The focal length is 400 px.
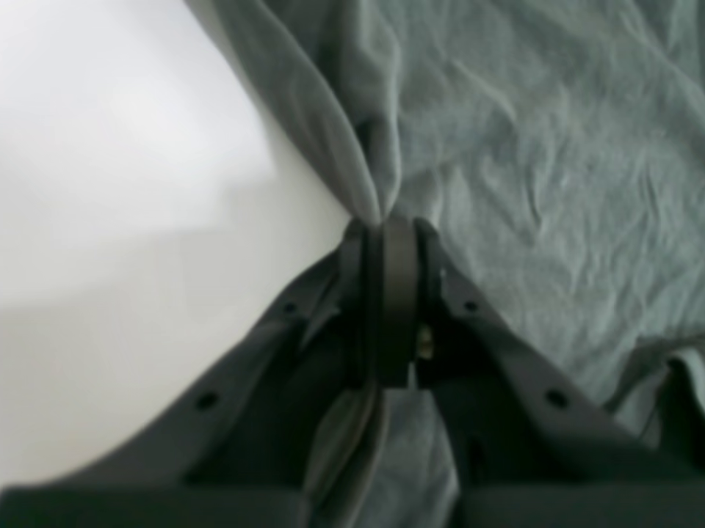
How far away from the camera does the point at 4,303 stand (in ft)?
0.36

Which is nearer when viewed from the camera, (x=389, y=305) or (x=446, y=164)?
(x=389, y=305)

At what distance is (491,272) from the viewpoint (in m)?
0.14

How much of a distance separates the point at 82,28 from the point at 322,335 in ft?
0.37

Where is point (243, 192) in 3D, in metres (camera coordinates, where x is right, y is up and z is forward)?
(-0.033, 0.022, 0.127)

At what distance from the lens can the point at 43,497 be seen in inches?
1.69

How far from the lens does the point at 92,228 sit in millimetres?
116

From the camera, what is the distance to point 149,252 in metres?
0.12

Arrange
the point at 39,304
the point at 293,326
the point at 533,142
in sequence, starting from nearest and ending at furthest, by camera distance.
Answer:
1. the point at 293,326
2. the point at 39,304
3. the point at 533,142

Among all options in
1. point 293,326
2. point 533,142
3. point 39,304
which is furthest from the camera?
point 533,142

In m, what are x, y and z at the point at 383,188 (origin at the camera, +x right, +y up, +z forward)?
(0.011, 0.025, 0.133)

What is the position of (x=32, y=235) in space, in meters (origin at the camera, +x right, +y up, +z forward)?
(-0.085, 0.007, 0.113)

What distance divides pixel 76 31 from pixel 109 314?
8.1cm

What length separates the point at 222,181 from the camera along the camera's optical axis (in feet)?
0.41

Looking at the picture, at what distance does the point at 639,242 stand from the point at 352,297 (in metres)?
0.14

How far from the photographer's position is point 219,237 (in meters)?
0.12

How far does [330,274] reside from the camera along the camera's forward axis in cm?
9.9

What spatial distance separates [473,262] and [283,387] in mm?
92

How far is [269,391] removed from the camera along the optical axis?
0.231ft

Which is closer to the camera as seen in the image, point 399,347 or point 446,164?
point 399,347

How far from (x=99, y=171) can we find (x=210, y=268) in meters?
0.04
